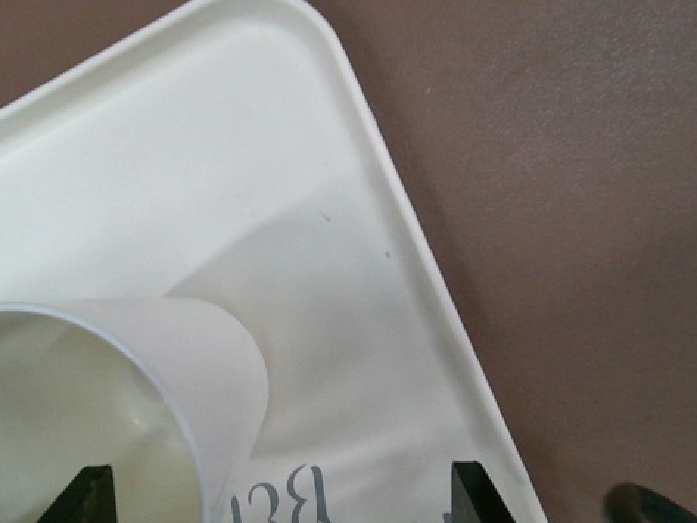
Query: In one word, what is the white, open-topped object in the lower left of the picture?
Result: Cup
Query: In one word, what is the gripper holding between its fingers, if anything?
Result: Nothing
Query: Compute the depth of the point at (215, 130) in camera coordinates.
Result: roughly 18.3 cm
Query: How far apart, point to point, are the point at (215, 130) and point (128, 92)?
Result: roughly 3.3 cm
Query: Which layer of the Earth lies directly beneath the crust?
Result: The mantle
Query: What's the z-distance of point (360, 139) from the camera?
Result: roughly 17.4 cm
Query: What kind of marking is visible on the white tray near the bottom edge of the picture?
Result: Grey curved printed lines
